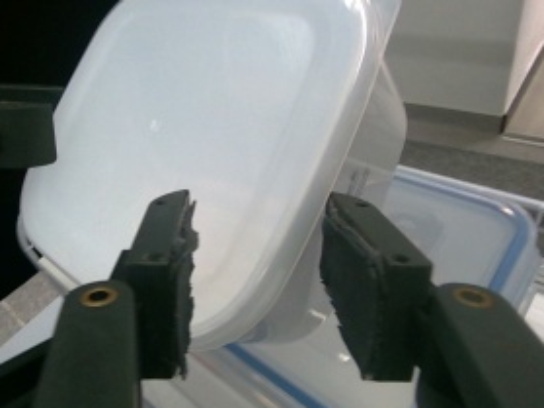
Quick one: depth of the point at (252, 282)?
12.7 cm
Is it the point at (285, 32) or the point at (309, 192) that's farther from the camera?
The point at (285, 32)
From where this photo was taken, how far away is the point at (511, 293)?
16.2 cm
